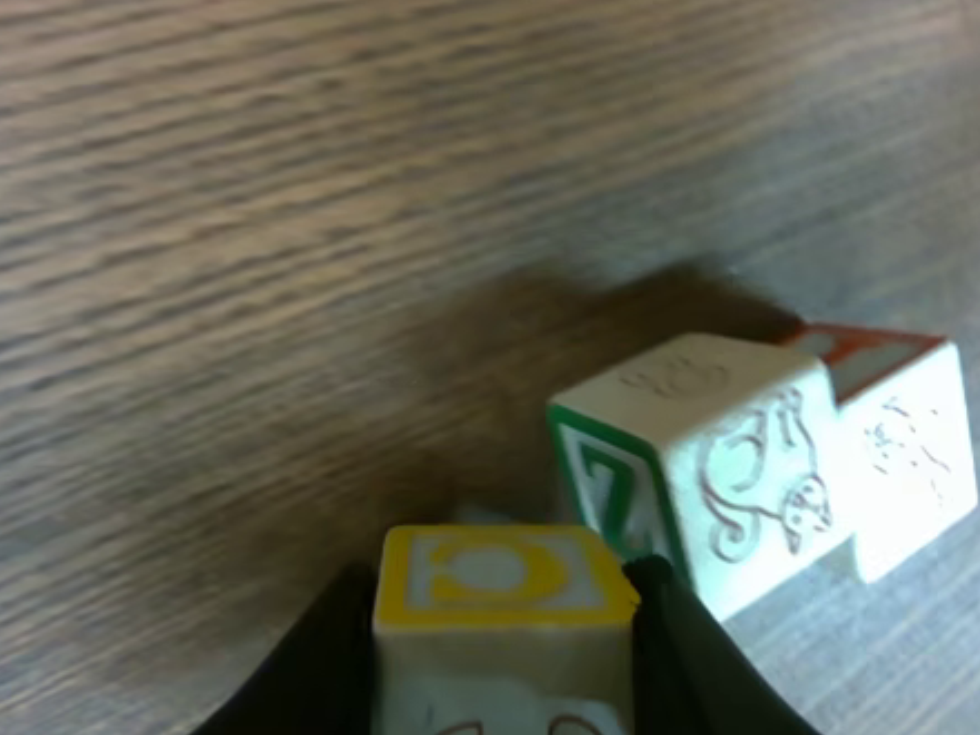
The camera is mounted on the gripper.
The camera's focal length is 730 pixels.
[request] Taking x as the pixel column, increasing rightward, which object would argmax over x return: the yellow-faced cube located at (502,622) or the green-faced cube located at (696,433)?
a: the green-faced cube b: the yellow-faced cube
[reply] a
[request] Does the green-faced cube located at (696,433) come before or after the image centre in a right-to-left scan?
a: before b: after
[reply] a
